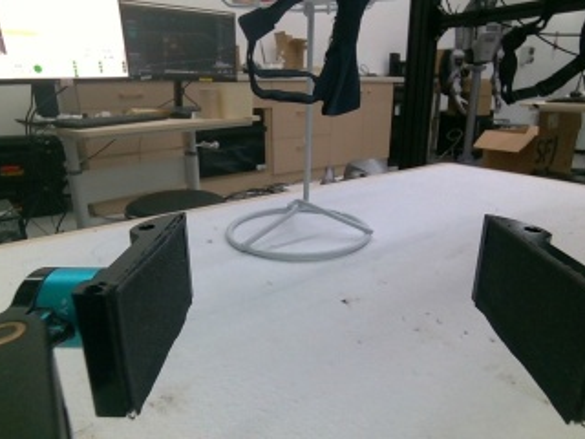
Question: Depth estimate for the hanging cloth at pixel (x=337, y=63), please.
Answer: 11.3 inches.

Question: Tell me the distance from the viewpoint to the point at (x=138, y=266).
Answer: 3.0 inches.

Question: Depth estimate for the point at (x=94, y=304), please.
Answer: 2.6 inches.

Question: Looking at this photo, what's the depth of the point at (x=350, y=242)?
Answer: 14.3 inches.

Question: Would the point at (x=198, y=242) be farther from the viewpoint than the point at (x=331, y=330)?
Answer: Yes.

Question: what's the real distance the point at (x=350, y=242) to the point at (x=198, y=242)
Answer: 5.5 inches.

